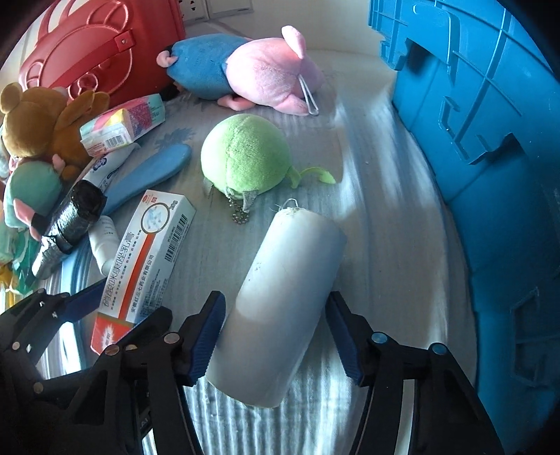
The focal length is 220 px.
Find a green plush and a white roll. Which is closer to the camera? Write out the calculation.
Green plush: pixel (246, 161), depth ≈ 12.7 cm
White roll: pixel (280, 308), depth ≈ 9.0 cm
Depths: 9.0 < 12.7
Closer to the camera: white roll
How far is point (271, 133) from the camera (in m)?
0.132
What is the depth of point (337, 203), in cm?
15.3
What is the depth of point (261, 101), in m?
0.182
